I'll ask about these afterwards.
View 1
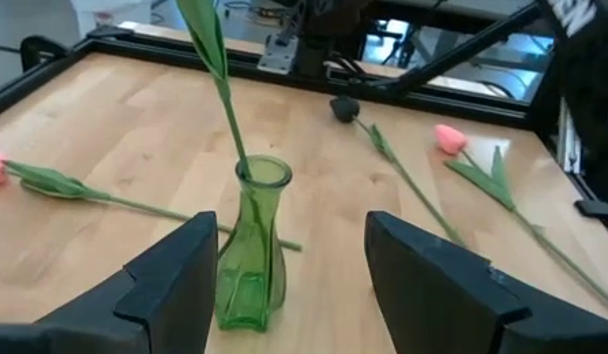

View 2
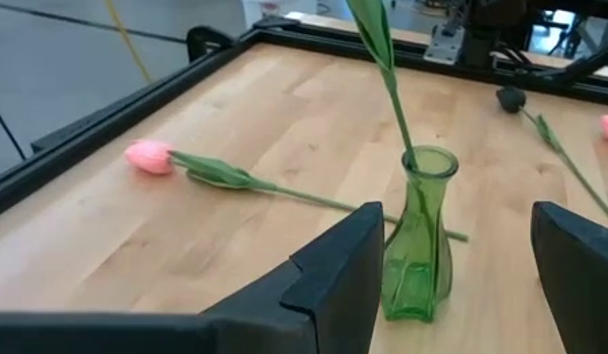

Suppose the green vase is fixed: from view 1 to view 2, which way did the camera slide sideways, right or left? left
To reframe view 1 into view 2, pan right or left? left
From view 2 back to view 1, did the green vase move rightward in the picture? no
